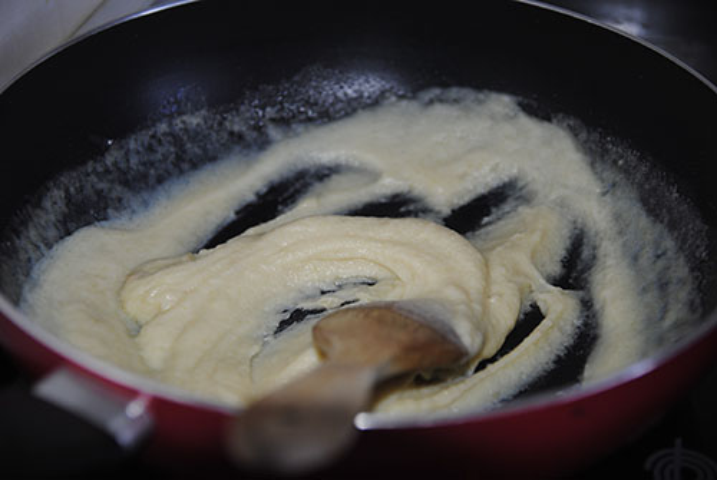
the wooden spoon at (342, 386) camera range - 34 centimeters
